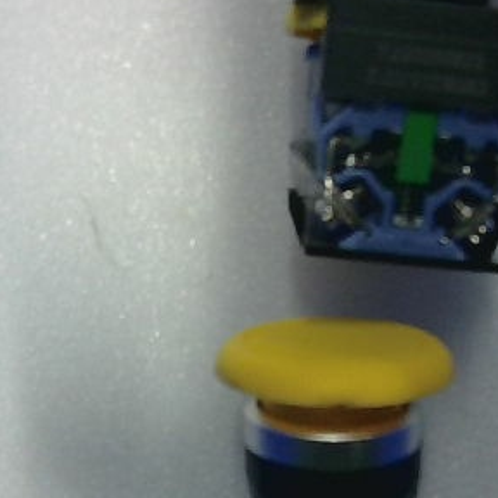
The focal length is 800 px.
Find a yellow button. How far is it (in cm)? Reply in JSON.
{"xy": [303, 362], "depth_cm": 13.0}
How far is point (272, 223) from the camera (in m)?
0.155
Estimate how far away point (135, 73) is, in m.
0.149
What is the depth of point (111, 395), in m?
0.161
